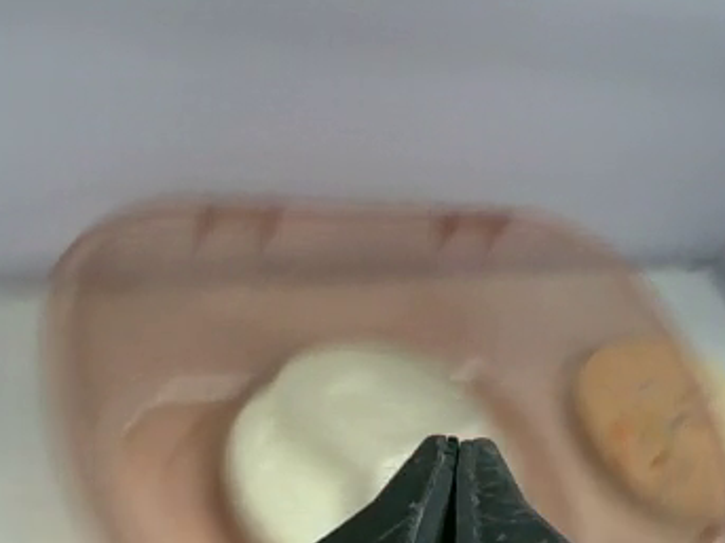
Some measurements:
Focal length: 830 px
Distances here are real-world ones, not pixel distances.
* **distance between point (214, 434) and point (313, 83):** 0.258 meters
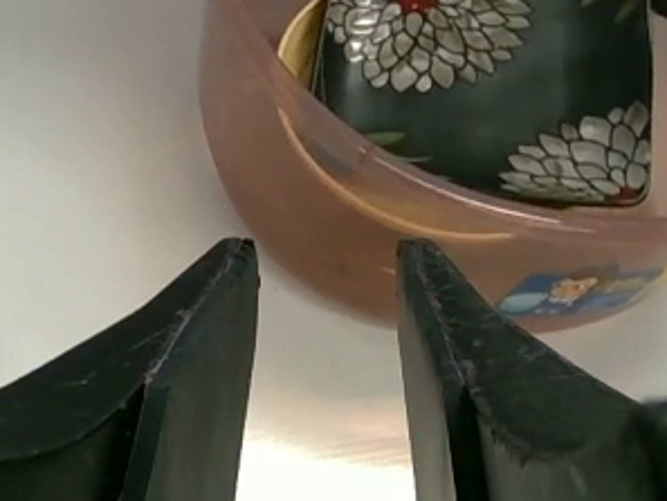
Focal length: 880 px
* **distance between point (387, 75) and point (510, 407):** 0.435 meters
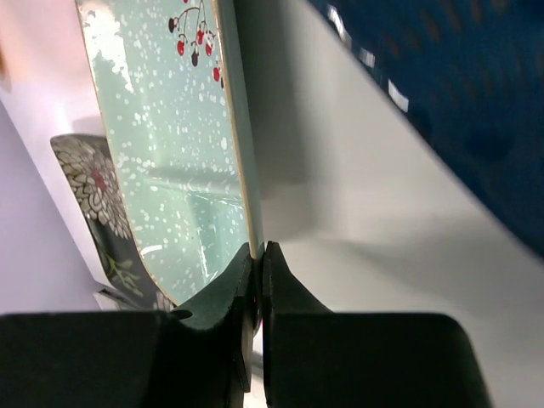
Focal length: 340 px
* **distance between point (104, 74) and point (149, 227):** 0.094 meters
